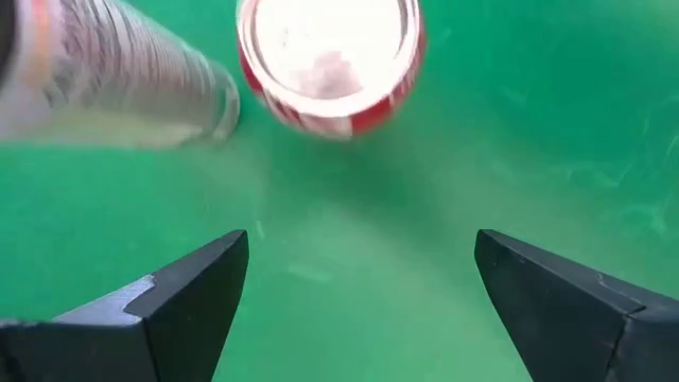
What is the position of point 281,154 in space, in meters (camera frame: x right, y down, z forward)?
(-0.037, -0.024, 0.227)

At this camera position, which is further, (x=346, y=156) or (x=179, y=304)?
(x=346, y=156)

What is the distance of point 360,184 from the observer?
227mm

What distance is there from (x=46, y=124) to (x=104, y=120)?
0.02 meters

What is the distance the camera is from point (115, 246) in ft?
0.78

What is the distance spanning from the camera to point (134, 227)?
9.25 inches

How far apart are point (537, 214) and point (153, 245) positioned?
0.26 m

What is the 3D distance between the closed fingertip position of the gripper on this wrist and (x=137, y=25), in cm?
10.9

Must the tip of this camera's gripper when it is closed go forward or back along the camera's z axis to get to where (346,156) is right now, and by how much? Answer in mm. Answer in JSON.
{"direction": "forward", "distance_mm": 117}

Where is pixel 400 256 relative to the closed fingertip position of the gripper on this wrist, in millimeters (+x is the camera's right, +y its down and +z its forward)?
(31, 24, 120)

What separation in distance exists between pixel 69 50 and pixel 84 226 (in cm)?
19.2

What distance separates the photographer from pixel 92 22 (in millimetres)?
94

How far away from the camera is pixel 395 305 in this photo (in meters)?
0.23

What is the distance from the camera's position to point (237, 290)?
9.7 cm

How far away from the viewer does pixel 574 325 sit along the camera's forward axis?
7.0cm

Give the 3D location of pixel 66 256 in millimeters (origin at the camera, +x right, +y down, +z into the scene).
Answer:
(-190, 45, 239)

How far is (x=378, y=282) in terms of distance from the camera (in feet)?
0.76

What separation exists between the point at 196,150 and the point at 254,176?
1.65 inches

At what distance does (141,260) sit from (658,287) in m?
0.35

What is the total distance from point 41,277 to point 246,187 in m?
0.16

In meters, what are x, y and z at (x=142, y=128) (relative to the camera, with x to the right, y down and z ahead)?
(-0.076, -0.024, 0.133)

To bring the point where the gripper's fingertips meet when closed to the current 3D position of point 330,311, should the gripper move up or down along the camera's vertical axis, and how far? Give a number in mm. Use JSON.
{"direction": "down", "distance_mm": 62}

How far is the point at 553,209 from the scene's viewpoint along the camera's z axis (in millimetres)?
224

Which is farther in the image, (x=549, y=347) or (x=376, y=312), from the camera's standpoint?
(x=376, y=312)

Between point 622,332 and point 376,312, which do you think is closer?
point 622,332
